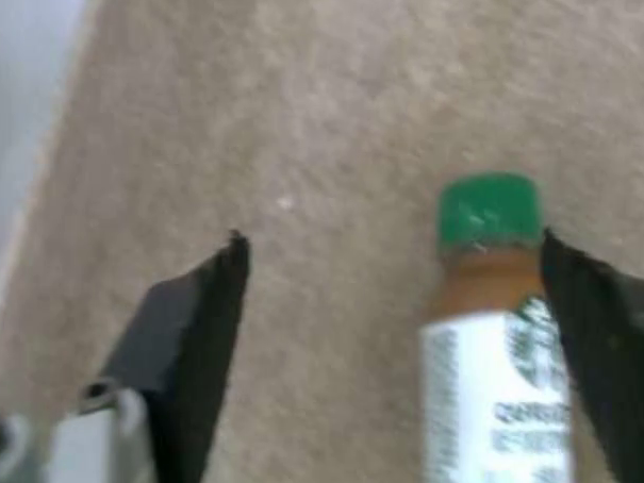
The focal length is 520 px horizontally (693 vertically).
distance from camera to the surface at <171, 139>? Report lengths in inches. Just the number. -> 13.1
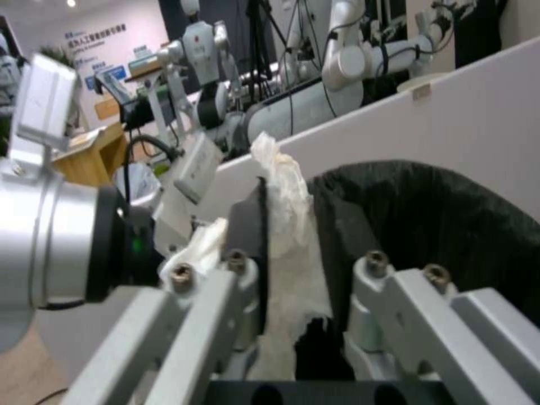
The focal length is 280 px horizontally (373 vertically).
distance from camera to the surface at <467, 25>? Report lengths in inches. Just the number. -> 50.4
